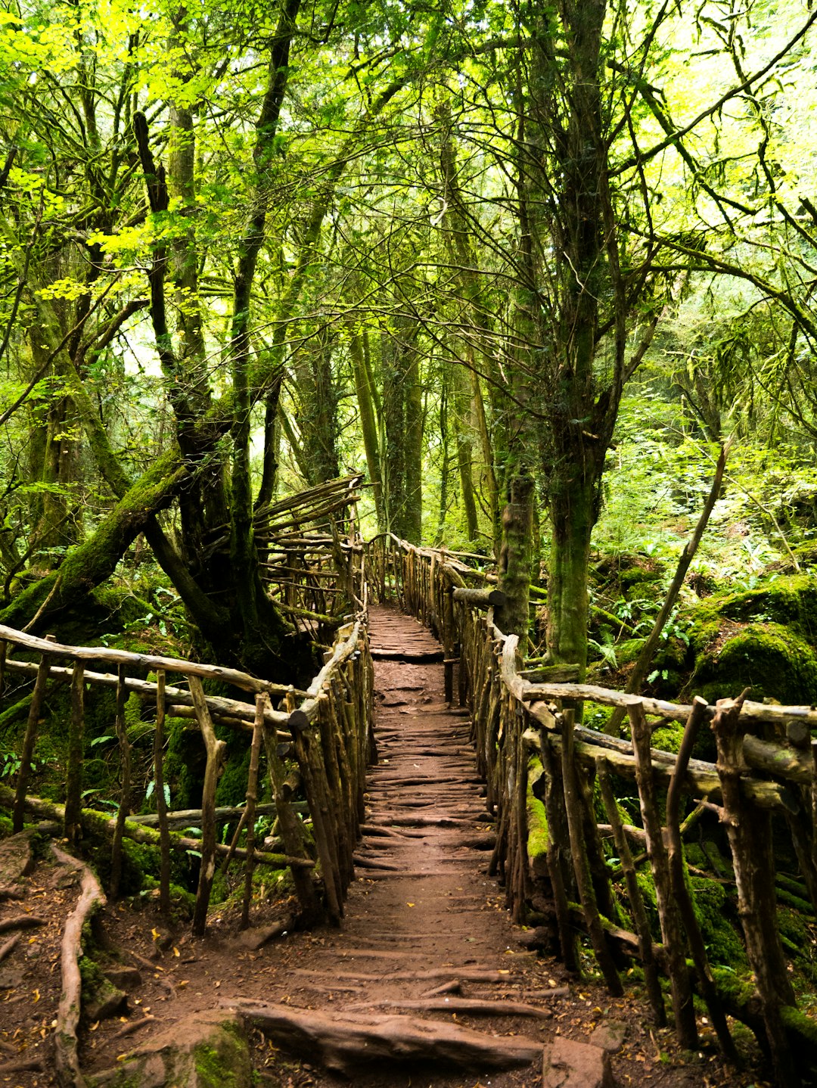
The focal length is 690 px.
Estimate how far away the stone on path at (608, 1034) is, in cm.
281.6
